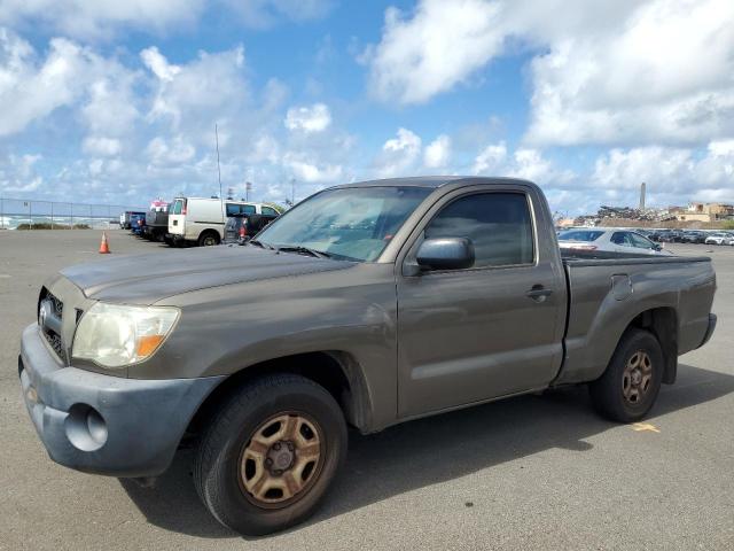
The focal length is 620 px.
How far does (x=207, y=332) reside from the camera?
2.72 m

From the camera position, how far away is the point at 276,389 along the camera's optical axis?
290 cm

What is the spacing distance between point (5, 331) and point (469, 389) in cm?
584

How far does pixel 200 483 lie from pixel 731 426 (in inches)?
160

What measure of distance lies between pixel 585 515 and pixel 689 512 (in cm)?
60

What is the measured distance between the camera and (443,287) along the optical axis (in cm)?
347

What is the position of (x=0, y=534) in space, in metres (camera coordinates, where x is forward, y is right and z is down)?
(2.88, -1.71, 1.21)

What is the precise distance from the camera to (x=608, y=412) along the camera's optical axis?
4.64m

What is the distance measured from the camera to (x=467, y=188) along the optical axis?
153 inches

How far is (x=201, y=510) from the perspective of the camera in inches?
126

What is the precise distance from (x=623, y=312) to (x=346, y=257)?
7.17 feet

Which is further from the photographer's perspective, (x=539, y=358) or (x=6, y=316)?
(x=6, y=316)

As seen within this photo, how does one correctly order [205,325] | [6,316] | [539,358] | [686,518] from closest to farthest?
[205,325] < [686,518] < [539,358] < [6,316]

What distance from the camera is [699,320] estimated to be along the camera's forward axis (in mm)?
5145

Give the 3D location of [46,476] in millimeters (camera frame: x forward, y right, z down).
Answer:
(3477, -1804, 1133)

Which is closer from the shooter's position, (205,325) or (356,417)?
(205,325)

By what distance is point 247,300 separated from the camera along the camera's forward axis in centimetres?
287

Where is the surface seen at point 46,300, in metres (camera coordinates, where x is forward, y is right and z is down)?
(3.55, -1.84, 0.14)

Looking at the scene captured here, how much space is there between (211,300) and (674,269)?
12.5 ft

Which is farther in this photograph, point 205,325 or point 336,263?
point 336,263

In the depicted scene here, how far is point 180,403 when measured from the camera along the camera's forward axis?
8.77 feet

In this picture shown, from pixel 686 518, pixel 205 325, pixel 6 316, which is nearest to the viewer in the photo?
pixel 205 325

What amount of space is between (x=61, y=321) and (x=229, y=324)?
3.13 ft
